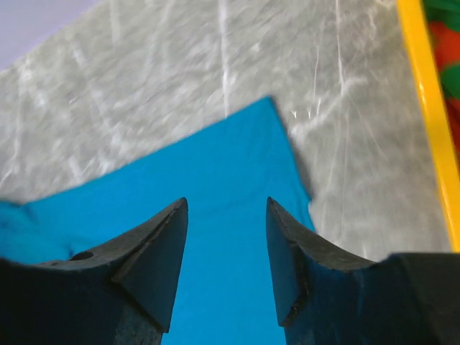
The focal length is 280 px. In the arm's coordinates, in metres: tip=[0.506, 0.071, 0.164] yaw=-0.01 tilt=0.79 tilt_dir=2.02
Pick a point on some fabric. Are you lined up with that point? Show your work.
Fabric: at (237, 163)
Going straight down, the gripper lands at: (293, 163)
Error right in the image ≈ -0.061 m
Error up in the image ≈ -0.004 m
Image right, in the arm's axes = (cos(yaw), sin(yaw)) = (cos(-0.01), sin(-0.01)) = (1.000, -0.010)
Image up, in the arm's axes = (-sin(yaw), cos(yaw)) = (0.010, 1.000)
Move = error right × image right + error up × image up = -0.061 × (1.000, -0.010) + (-0.004) × (0.010, 1.000) = (-0.061, -0.003) m
Target = tip + move = (0.506, 0.071) + (-0.061, -0.003) = (0.445, 0.068) m
Length of the move = √((-0.061)² + (-0.003)²) = 0.061 m
Lined up (within 0.02 m)? 0.061 ≥ 0.02, so no
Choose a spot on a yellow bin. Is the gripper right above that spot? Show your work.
Yellow bin: at (412, 19)
Going straight down, the gripper lands at: (293, 163)
Error right in the image ≈ 0.086 m
Error up in the image ≈ 0.106 m
Image right, in the arm's axes = (cos(yaw), sin(yaw)) = (cos(-0.01), sin(-0.01)) = (1.000, -0.010)
Image up, in the arm's axes = (-sin(yaw), cos(yaw)) = (0.010, 1.000)
Move = error right × image right + error up × image up = 0.086 × (1.000, -0.010) + 0.106 × (0.010, 1.000) = (0.087, 0.105) m
Target = tip + move = (0.506, 0.071) + (0.087, 0.105) = (0.593, 0.176) m
Length of the move = √(0.087² + 0.105²) = 0.136 m
Lined up (within 0.02 m)? 0.136 ≥ 0.02, so no
